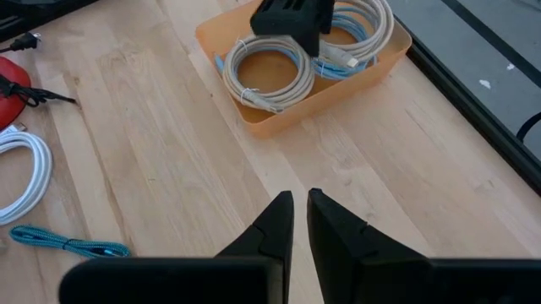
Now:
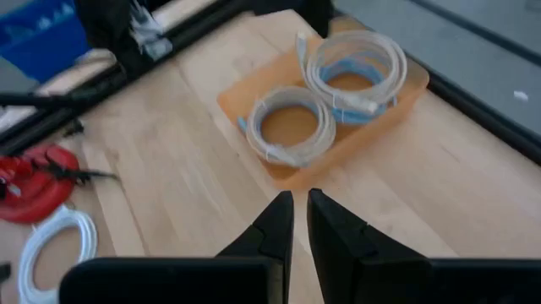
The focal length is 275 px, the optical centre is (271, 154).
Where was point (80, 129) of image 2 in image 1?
[33, 44]
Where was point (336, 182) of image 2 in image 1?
[306, 133]
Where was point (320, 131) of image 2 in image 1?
[298, 80]
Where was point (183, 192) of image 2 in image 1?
[149, 126]
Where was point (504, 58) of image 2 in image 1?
[479, 45]
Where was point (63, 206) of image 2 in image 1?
[12, 126]
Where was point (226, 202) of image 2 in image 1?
[195, 141]
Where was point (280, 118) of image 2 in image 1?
[259, 63]
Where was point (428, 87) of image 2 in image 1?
[407, 53]
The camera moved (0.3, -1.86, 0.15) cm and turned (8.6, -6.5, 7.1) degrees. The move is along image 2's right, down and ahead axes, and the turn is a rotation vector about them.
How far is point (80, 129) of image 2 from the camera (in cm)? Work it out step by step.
Match in image 1: (33, 44)
Lens distortion: small
With the camera's turn undone = (33, 44) rotated by (-8.6, 6.5, -7.1) degrees = (83, 121)
Shift in y = 121 - 129 = -8 px, too small to triangulate
Estimated depth ≈ 53.7 cm
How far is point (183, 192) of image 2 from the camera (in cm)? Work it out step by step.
Match in image 1: (149, 126)
Lens distortion: small
With the camera's turn undone = (149, 126) rotated by (-8.6, 6.5, -7.1) degrees = (185, 180)
Shift in y = 180 - 192 = -12 px
Pixels from centre = 180 - 154 = 26 px
Depth = (focal length · move down - pixels from centre · move ahead) / shift = (275 · (-1.86) - 26 · 0.15) / (-12) = (-511.5 - 3.9) / (-12) = -515.4 / (-12) = 42.9 cm
